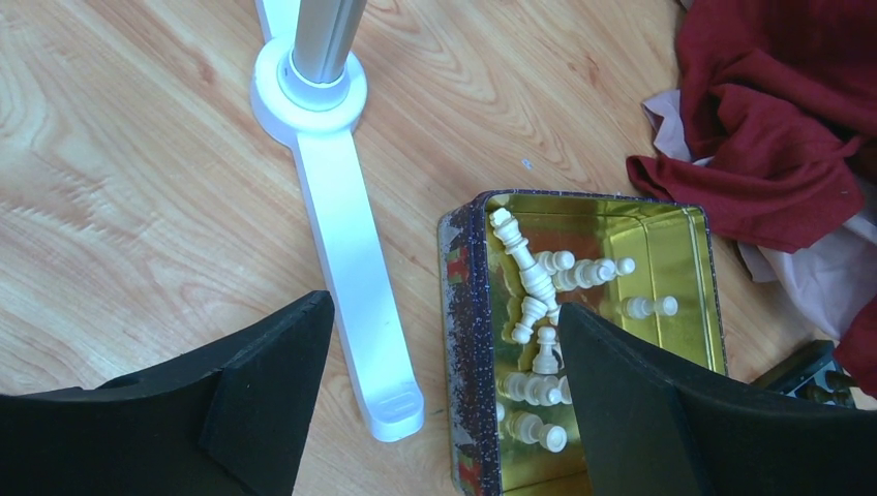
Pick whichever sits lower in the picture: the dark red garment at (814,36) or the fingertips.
The fingertips are lower in the picture.
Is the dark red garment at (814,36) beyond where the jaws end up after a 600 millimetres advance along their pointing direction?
no
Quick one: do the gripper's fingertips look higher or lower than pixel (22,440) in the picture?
The gripper's fingertips are higher in the picture.
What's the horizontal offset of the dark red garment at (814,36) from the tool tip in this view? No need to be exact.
29 centimetres to the right, more or less.
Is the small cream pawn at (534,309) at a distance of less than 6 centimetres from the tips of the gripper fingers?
no
